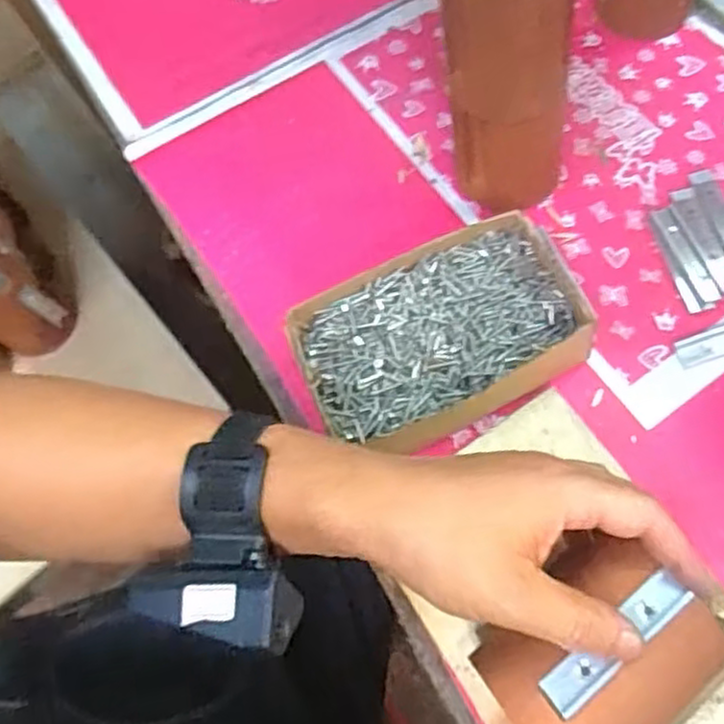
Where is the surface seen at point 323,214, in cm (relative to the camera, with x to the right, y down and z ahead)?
(-2.9, -11.2, 55.1)

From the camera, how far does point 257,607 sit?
328 millimetres

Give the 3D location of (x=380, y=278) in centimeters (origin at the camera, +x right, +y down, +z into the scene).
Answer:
(1.3, -5.4, 46.8)

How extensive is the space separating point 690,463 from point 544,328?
0.120m

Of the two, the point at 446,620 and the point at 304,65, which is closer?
the point at 446,620

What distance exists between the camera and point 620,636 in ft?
1.048

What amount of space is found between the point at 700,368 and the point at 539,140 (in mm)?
184

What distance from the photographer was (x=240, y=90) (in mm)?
600

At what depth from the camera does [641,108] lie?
533 mm

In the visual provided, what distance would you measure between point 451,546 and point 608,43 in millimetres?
453

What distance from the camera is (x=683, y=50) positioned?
54.7cm

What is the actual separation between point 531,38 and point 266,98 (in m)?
0.279

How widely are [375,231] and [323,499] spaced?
0.264 meters

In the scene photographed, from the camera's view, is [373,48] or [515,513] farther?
[373,48]

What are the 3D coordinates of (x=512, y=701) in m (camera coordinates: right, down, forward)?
(0.068, 0.149, 0.336)

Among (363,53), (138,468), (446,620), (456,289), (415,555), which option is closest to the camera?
(415,555)

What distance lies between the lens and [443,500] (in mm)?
322

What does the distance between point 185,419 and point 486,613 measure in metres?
0.162

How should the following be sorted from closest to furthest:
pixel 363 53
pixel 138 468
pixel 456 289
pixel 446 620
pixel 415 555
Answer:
pixel 415 555, pixel 138 468, pixel 446 620, pixel 456 289, pixel 363 53

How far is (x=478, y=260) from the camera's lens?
469mm

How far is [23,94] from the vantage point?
57.62 inches

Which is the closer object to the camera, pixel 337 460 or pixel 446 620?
pixel 337 460

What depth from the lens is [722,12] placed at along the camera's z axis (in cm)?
54.5
